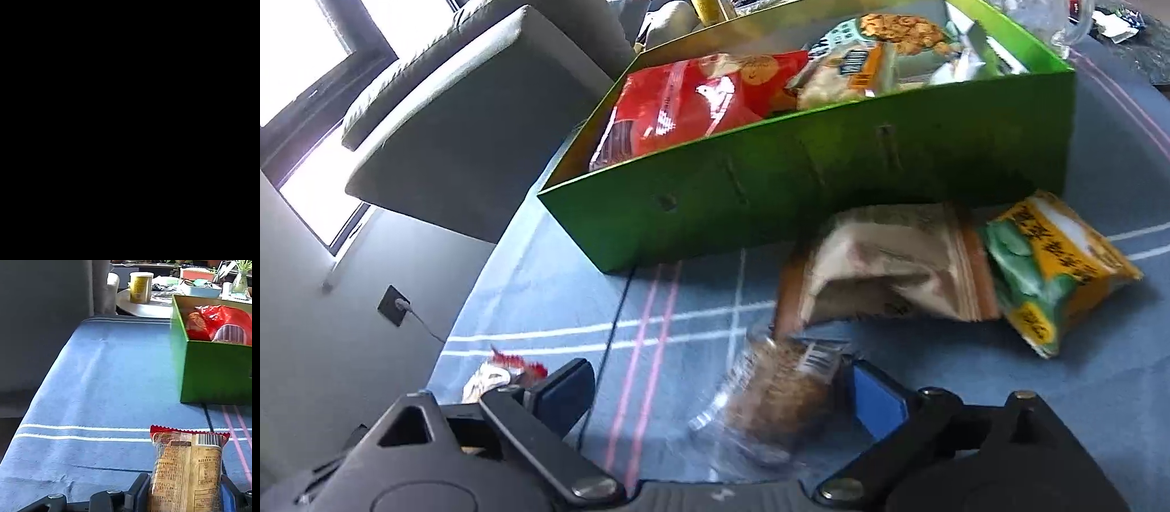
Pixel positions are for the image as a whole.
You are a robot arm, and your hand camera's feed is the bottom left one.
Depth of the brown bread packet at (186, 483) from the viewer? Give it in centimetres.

12

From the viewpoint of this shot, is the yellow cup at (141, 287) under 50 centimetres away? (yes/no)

No

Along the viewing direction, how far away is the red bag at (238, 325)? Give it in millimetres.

254

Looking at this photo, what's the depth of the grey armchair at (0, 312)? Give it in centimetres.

55

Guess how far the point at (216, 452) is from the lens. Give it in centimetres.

14

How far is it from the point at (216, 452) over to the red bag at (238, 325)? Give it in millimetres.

168

